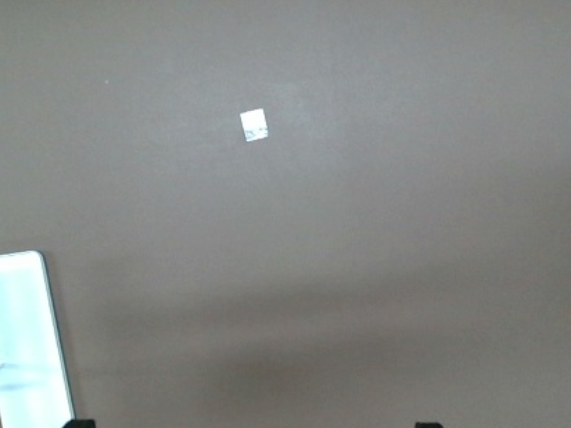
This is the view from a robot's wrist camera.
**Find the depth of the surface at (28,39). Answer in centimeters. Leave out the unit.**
56.3

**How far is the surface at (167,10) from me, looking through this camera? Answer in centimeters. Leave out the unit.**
56.2

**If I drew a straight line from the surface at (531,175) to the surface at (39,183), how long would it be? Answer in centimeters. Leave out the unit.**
52.5

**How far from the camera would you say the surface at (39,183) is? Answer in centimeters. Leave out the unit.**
57.2

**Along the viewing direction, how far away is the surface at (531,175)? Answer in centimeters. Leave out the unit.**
57.3

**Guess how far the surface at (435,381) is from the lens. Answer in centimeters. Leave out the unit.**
58.5

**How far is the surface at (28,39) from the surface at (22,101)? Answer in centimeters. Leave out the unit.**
6.4

